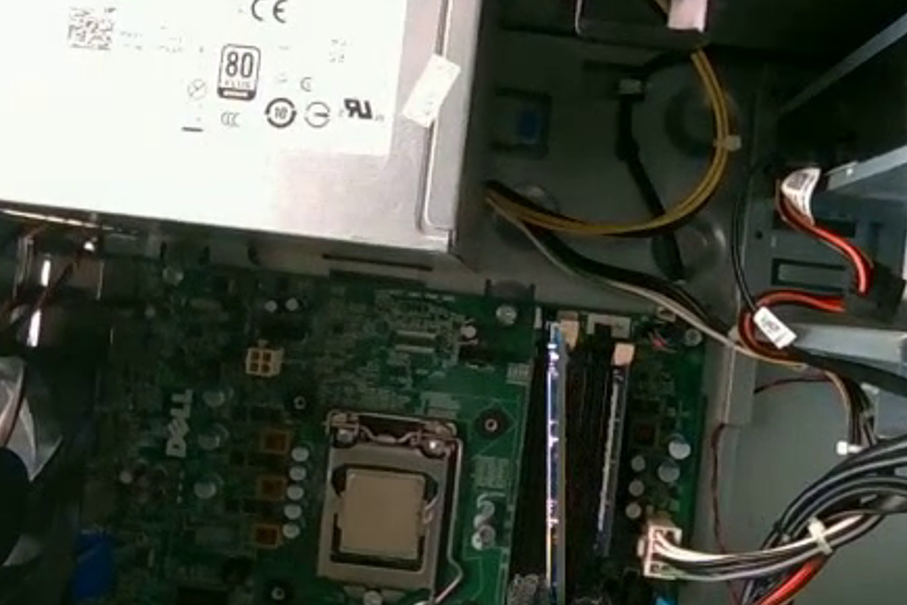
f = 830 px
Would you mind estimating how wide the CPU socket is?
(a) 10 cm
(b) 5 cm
b
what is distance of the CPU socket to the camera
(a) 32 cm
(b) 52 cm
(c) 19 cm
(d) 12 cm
a
